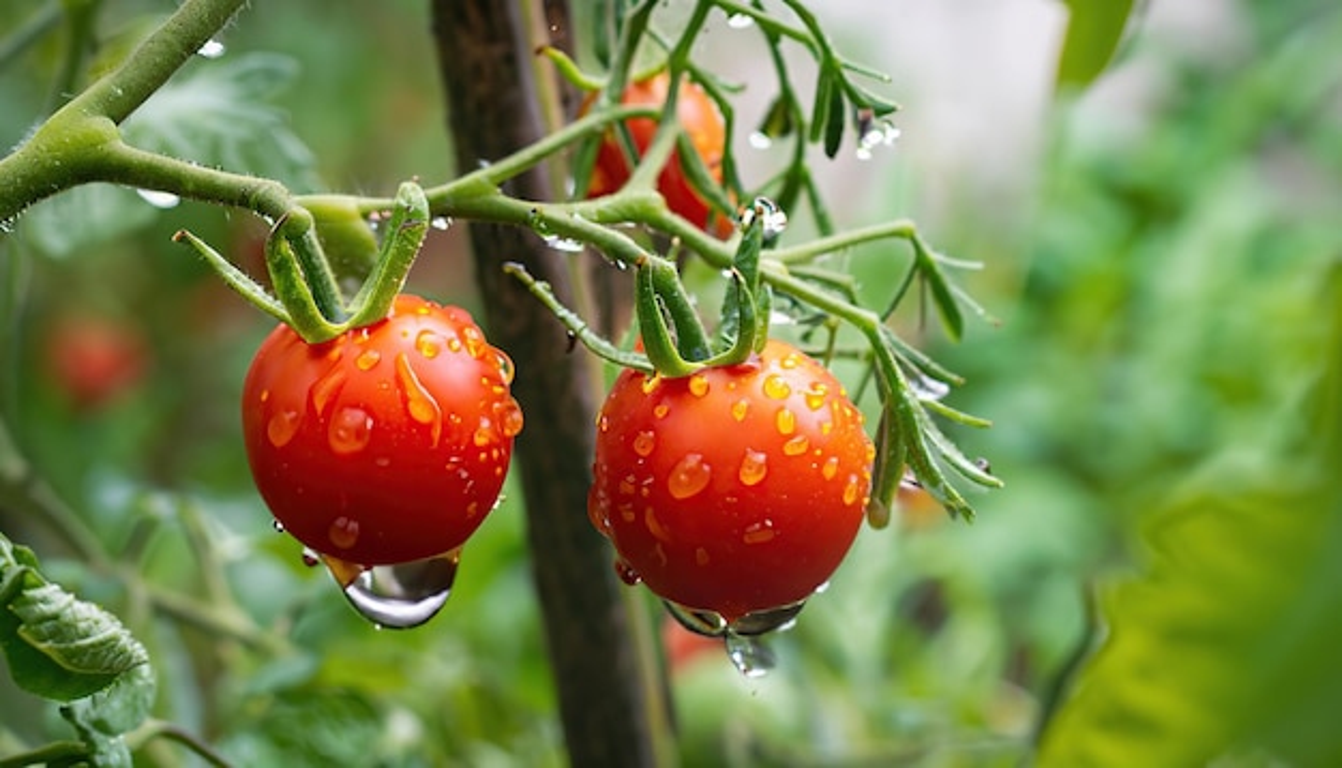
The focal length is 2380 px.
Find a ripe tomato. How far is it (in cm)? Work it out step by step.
Position in the image: (732, 481)
Endpoints: (588, 509), (873, 453)
Size in the image = sqrt((873 - 588)^2 + (509 - 453)^2) = 290 px
Physical size ≈ 3.1 cm
Depth = focal length * physical size / size in the image = 2380 * 3.1 / 290 = 25.4 cm
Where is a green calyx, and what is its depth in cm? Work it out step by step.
Position in the image: (331, 262)
Endpoints: (234, 288), (427, 232)
Size in the image = sqrt((427 - 234)^2 + (288 - 232)^2) = 201 px
Physical size ≈ 2.1 cm
Depth = focal length * physical size / size in the image = 2380 * 2.1 / 201 = 24.9 cm
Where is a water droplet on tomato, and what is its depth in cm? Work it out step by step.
Position in the image: (404, 591)
Endpoints: (350, 603), (455, 576)
Size in the image = sqrt((455 - 350)^2 + (603 - 576)^2) = 108 px
Physical size ≈ 1.3 cm
Depth = focal length * physical size / size in the image = 2380 * 1.3 / 108 = 28.6 cm
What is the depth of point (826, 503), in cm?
25.7
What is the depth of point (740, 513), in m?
0.255
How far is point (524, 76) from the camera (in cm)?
32.2
